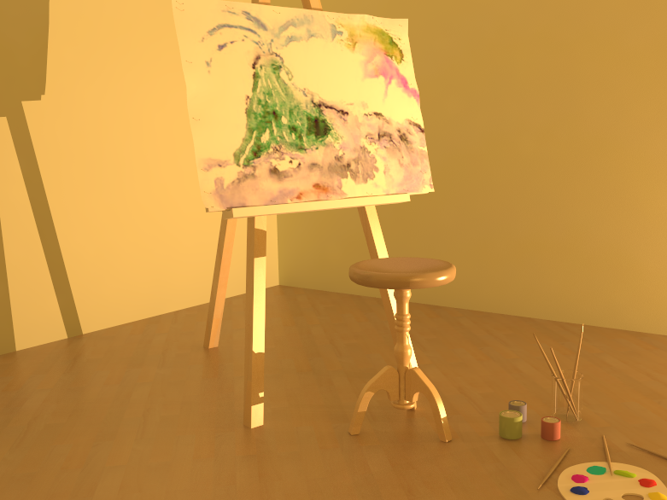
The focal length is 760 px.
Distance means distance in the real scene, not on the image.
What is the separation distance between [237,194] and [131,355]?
130cm

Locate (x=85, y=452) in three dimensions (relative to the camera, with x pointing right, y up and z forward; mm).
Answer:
(-778, -637, 2393)

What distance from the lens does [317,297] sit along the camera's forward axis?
4.63 m

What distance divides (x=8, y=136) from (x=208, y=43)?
1435mm

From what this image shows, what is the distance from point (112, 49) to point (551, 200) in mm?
2374

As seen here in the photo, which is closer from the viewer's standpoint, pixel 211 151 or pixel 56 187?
pixel 211 151

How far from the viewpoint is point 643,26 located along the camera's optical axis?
347cm

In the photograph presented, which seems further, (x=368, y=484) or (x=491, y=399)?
(x=491, y=399)

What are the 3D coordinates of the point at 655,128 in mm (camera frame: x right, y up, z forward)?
(1496, 565, 3498)

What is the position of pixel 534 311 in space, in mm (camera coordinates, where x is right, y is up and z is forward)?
(1058, -326, 3982)

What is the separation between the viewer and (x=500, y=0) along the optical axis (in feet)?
12.7

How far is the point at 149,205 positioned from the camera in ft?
13.6

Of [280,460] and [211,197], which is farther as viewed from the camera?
[211,197]

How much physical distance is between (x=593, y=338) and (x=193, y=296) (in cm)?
224

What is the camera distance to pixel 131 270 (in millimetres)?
4087

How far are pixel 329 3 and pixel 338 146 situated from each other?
6.63 ft

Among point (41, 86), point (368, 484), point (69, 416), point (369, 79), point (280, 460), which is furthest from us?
point (41, 86)

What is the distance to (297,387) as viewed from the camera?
2.96 meters

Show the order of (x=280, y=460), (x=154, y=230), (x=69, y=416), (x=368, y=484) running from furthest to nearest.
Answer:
(x=154, y=230)
(x=69, y=416)
(x=280, y=460)
(x=368, y=484)

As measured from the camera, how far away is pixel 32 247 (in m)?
3.61

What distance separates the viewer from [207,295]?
4.55 m

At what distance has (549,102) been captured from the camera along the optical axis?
3783mm

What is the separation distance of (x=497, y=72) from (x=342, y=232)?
1.37m
